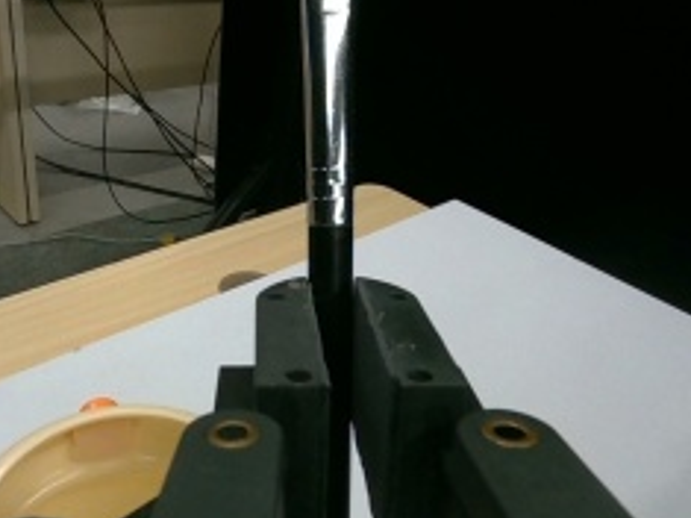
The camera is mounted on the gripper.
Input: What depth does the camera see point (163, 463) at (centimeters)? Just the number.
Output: 21.7
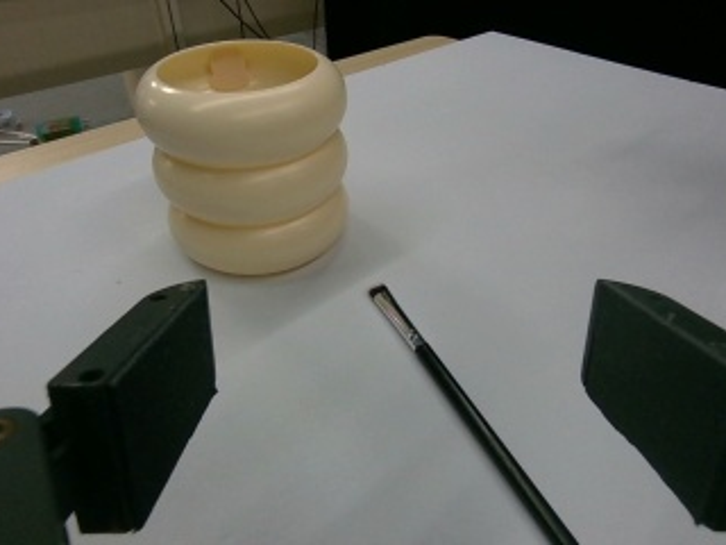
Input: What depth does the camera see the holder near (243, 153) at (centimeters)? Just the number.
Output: 21.7
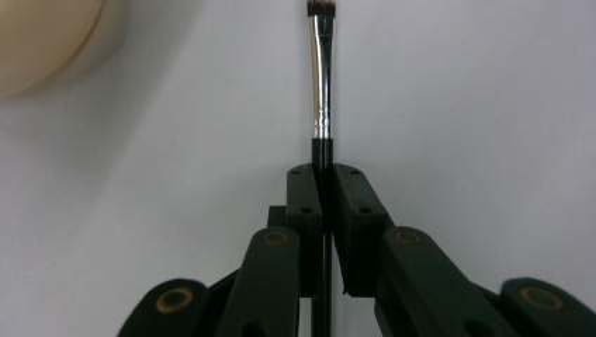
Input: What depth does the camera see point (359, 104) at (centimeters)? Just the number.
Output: 10.7
